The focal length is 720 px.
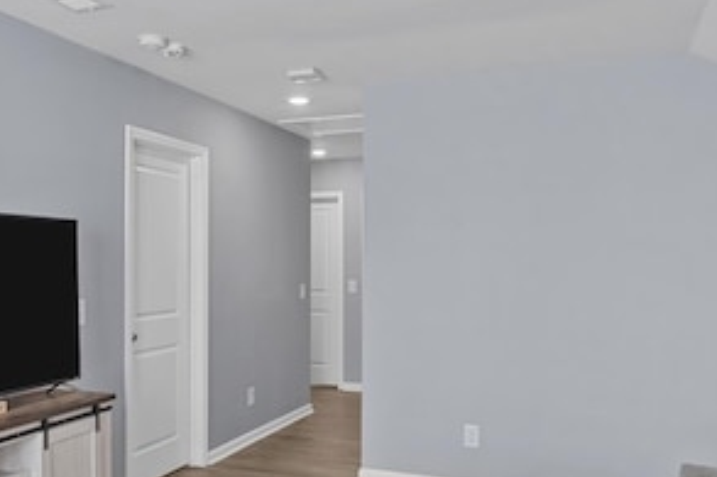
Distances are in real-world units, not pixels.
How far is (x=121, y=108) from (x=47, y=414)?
6.03 feet

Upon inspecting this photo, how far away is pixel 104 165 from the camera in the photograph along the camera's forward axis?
379cm

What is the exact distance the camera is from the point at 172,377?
4.62 meters

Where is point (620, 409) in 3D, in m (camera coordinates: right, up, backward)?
(1.40, -0.94, -4.05)

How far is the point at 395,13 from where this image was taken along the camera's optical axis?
129 inches

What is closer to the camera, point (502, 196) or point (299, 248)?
point (502, 196)

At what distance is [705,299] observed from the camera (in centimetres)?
396

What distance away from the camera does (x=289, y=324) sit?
6.00m

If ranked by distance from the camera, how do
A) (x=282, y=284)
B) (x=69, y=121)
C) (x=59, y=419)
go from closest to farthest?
1. (x=59, y=419)
2. (x=69, y=121)
3. (x=282, y=284)

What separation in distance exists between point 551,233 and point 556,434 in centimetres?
113

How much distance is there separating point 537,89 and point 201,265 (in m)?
2.35

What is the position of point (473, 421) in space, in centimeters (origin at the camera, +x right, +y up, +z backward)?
(65, -108, -428)

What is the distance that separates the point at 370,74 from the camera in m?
4.29

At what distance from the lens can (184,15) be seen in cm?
322

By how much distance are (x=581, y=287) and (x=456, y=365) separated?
0.83 m

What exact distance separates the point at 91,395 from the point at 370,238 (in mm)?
1995

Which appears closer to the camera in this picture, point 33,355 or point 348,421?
point 33,355

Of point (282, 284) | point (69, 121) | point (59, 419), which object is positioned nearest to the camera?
point (59, 419)

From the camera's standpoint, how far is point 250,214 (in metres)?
5.38

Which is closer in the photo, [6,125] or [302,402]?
[6,125]

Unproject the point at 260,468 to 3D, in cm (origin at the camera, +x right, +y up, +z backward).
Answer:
(-67, -155, -477)

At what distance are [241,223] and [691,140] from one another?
115 inches

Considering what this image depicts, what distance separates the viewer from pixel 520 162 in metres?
4.25
